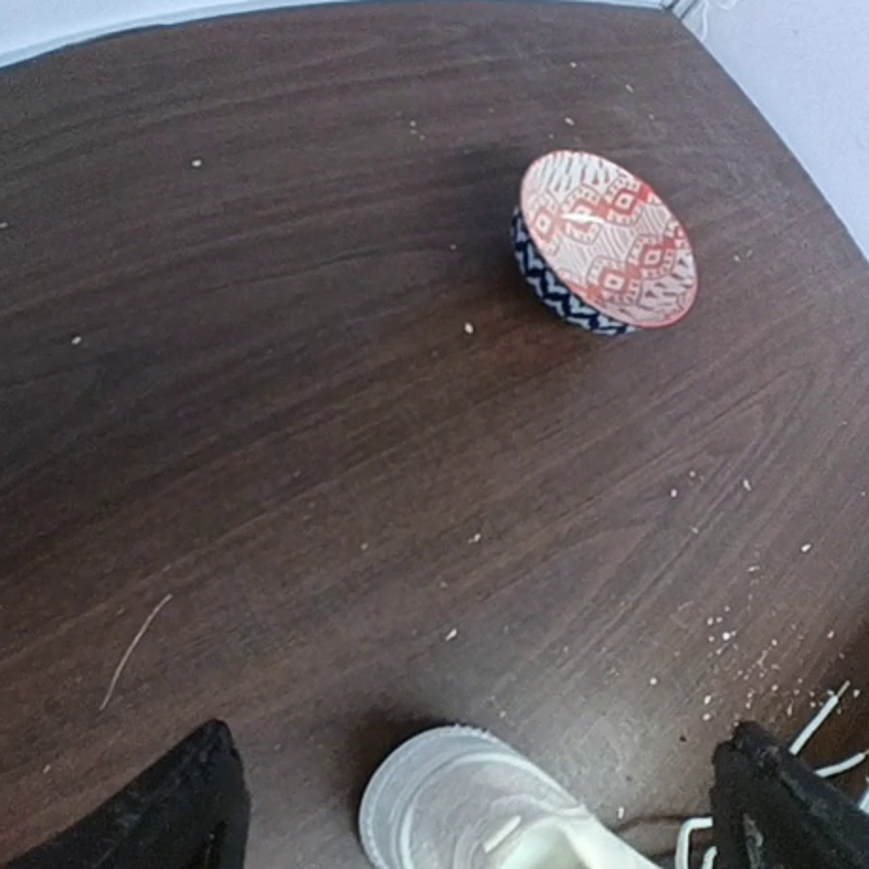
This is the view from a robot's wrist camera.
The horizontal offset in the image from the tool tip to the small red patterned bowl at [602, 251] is 7.6 cm right.
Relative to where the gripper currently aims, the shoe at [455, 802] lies 0.9 cm left and 11.1 cm down.
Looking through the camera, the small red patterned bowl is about 38.4 cm away.
